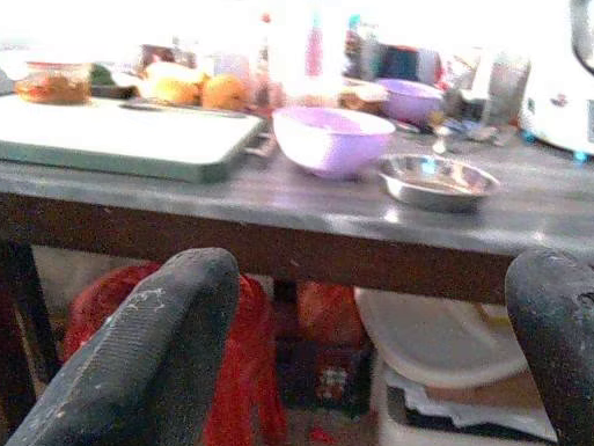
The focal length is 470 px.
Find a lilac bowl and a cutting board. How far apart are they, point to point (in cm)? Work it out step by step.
Lilac bowl: at (332, 143), depth ~ 50.7 cm
Cutting board: at (191, 146), depth ~ 53.7 cm
Offset across the image ~ 16.3 cm
Depth offset = 53.7 - 50.7 = 3.0 cm
Straight-line distance = sqrt(offset across the image**2 + depth offset**2) = sqrt(16.3**2 + 3.0**2) = 16.6 cm
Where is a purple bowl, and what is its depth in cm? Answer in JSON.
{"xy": [412, 100], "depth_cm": 86.7}
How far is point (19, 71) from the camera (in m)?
0.624
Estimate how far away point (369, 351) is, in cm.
108.2
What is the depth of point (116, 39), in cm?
105.2
